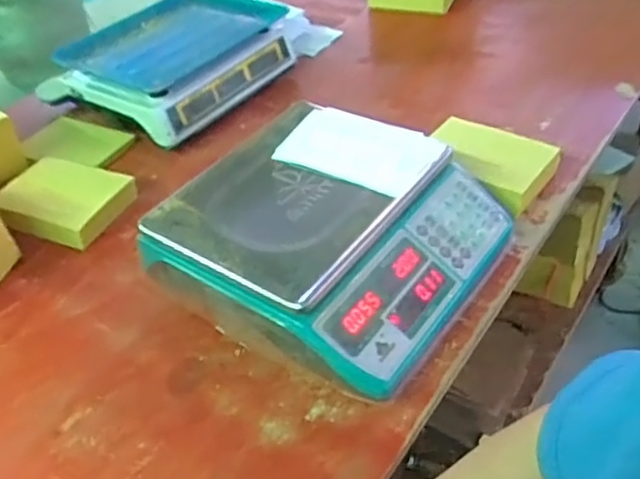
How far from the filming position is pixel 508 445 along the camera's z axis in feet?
1.482

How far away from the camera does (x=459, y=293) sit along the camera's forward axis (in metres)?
0.680

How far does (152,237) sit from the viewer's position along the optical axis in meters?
0.680

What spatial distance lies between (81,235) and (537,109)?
692 mm

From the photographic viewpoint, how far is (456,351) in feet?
2.185

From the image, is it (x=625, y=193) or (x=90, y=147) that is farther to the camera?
(x=625, y=193)

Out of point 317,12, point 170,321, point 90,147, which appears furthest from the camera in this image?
point 317,12

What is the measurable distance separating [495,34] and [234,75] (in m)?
0.551

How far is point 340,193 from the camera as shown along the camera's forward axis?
0.698 meters

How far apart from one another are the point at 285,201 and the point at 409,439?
0.907ft

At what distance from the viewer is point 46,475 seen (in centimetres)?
59.4

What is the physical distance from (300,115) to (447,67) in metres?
0.567

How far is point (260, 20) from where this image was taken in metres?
1.074

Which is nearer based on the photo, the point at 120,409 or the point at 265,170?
the point at 120,409

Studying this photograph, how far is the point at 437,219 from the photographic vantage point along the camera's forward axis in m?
0.716

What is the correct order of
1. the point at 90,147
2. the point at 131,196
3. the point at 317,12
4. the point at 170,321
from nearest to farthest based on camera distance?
the point at 170,321
the point at 131,196
the point at 90,147
the point at 317,12

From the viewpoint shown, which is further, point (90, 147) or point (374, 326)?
point (90, 147)

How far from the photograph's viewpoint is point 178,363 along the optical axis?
67.7 cm

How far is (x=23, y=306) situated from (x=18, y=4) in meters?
2.104

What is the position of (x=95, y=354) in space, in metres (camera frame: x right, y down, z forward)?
(-0.241, 0.123, 0.691)

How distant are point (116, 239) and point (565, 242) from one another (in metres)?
0.892

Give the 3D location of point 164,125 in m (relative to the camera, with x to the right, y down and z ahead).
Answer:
(-0.218, -0.161, 0.907)

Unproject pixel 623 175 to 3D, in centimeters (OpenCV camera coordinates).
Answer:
(68.5, -14.4, 145.6)
